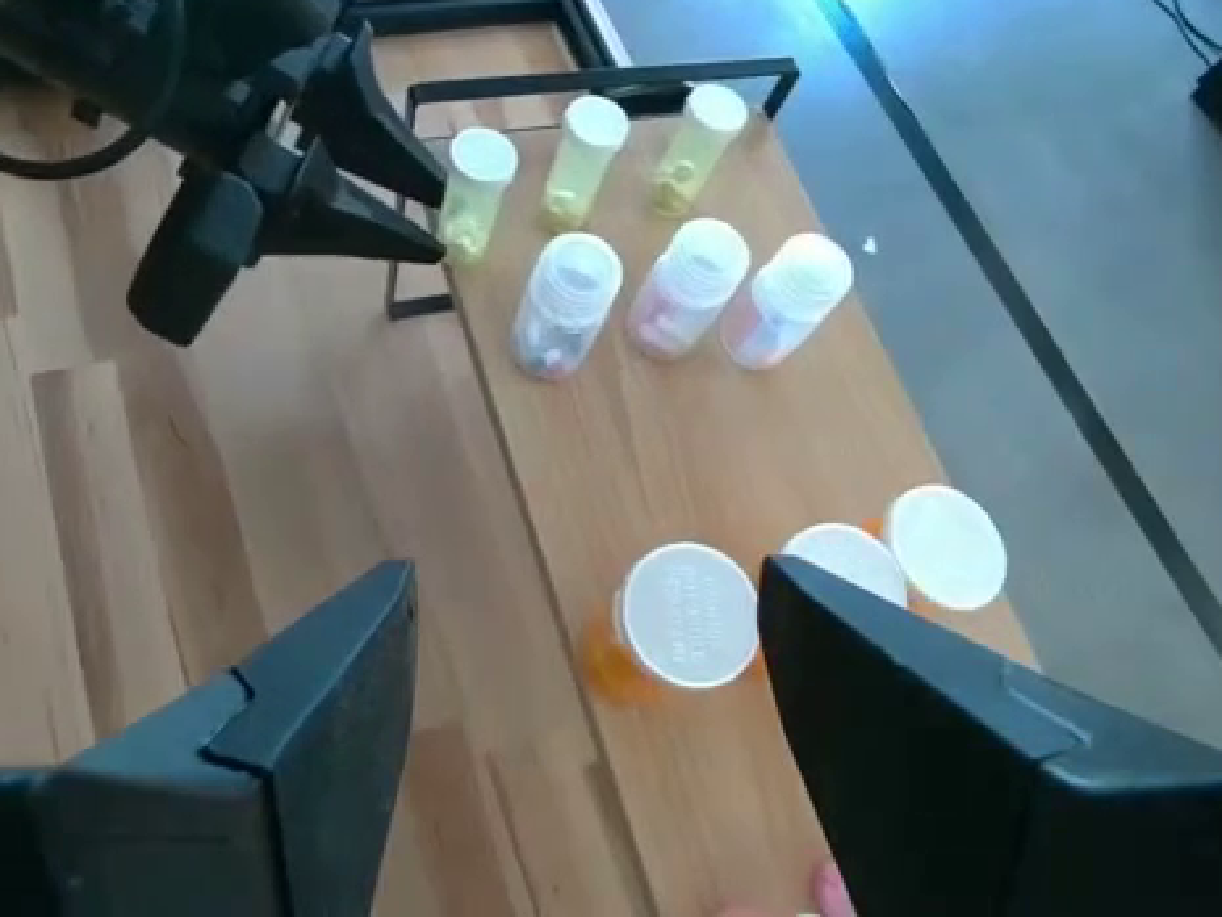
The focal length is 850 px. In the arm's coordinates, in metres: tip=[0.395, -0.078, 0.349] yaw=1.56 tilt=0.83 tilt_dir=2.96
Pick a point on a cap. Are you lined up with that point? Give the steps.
Cap: at (689, 592)
Spot straight below the gripper: (411, 787)
Offset right in the image ≈ 0.069 m
Offset up in the image ≈ 0.044 m
Image right, in the arm's axes = (cos(yaw), sin(yaw)) = (cos(1.56), sin(1.56)) = (0.011, 1.000)
Image up, in the arm's axes = (-sin(yaw), cos(yaw)) = (-1.000, 0.011)
Move = offset right * image right + offset up * image up = 0.069 * (0.011, 1.000) + 0.044 * (-1.000, 0.011) = (-0.043, 0.069) m
Target = tip + move = (0.395, -0.078) + (-0.043, 0.069) = (0.352, -0.009) m
Length of the move = sqrt((-0.043)^2 + 0.069^2) = 0.081 m
Lined up (within 0.02 m)? 0.081 >= 0.02, so no
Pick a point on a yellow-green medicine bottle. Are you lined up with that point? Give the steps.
Yellow-green medicine bottle: at (718, 114)
Spot straight below the gripper: (411, 787)
Offset right in the image ≈ 0.100 m
Offset up in the image ≈ 0.256 m
Image right, in the arm's axes = (cos(yaw), sin(yaw)) = (cos(1.56), sin(1.56)) = (0.011, 1.000)
Image up, in the arm's axes = (-sin(yaw), cos(yaw)) = (-1.000, 0.011)
Move = offset right * image right + offset up * image up = 0.100 * (0.011, 1.000) + 0.256 * (-1.000, 0.011) = (-0.255, 0.103) m
Target = tip + move = (0.395, -0.078) + (-0.255, 0.103) = (0.140, 0.025) m
Length of the move = sqrt((-0.255)^2 + 0.103^2) = 0.275 m
Lined up (within 0.02 m)? 0.275 >= 0.02, so no
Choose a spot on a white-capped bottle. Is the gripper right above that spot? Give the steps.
White-capped bottle: at (794, 295)
Spot straight below the gripper: (411, 787)
Offset right in the image ≈ 0.130 m
Offset up in the image ≈ 0.174 m
Image right, in the arm's axes = (cos(yaw), sin(yaw)) = (cos(1.56), sin(1.56)) = (0.011, 1.000)
Image up, in the arm's axes = (-sin(yaw), cos(yaw)) = (-1.000, 0.011)
Move = offset right * image right + offset up * image up = 0.130 * (0.011, 1.000) + 0.174 * (-1.000, 0.011) = (-0.173, 0.132) m
Target = tip + move = (0.395, -0.078) + (-0.173, 0.132) = (0.222, 0.054) m
Length of the move = sqrt((-0.173)^2 + 0.132^2) = 0.218 m
Lined up (within 0.02 m)? 0.218 >= 0.02, so no
